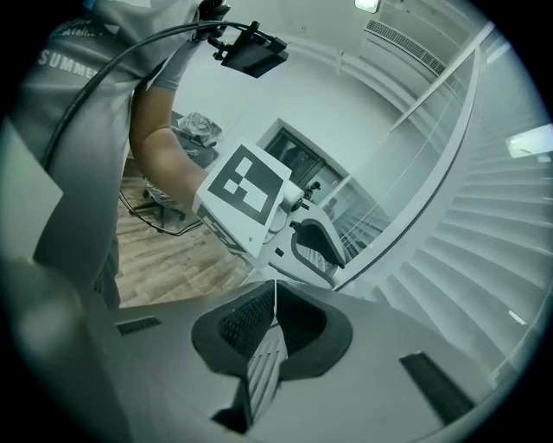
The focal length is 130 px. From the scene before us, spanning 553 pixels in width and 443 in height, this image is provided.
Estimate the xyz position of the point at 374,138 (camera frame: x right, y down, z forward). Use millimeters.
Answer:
(1218, -999, 1233)

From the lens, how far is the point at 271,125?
1.602 m

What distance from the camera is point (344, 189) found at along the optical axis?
123.8cm

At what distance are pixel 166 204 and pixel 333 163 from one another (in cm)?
202.7

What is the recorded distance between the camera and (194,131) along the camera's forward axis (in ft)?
2.559

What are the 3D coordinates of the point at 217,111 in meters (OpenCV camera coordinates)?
(-1.029, -1.867, 1.767)

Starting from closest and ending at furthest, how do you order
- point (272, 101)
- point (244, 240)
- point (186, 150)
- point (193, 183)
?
point (244, 240), point (193, 183), point (186, 150), point (272, 101)

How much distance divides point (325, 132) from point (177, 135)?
159.2cm

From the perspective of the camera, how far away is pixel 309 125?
4.761ft

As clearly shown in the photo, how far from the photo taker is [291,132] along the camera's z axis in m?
1.715

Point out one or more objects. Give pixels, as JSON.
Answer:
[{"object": "thin white cord", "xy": [275, 292]}]

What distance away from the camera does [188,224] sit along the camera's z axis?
5.390ft

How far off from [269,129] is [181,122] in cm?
121.6

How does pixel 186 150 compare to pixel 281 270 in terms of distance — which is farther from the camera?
pixel 186 150

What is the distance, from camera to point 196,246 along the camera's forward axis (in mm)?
1497

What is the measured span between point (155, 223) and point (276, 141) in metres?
2.059

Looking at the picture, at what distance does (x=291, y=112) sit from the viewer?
149.2cm

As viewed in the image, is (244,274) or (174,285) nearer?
(174,285)
